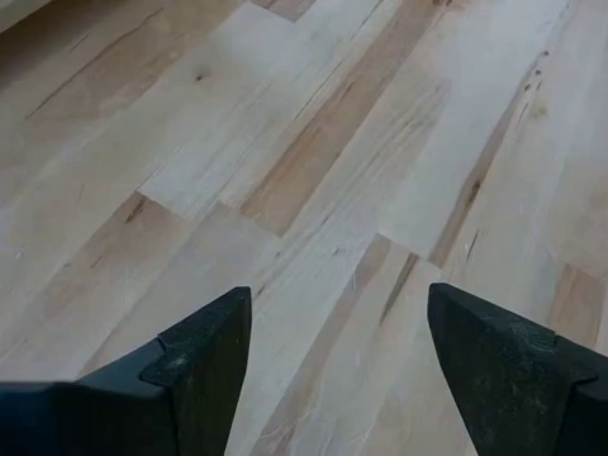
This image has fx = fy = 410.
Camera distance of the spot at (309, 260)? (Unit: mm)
229
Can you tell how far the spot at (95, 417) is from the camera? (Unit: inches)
1.6
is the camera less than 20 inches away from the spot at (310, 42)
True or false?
true
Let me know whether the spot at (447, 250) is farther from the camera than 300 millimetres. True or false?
false
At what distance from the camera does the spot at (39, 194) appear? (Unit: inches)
9.0
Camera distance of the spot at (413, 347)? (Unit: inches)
8.4
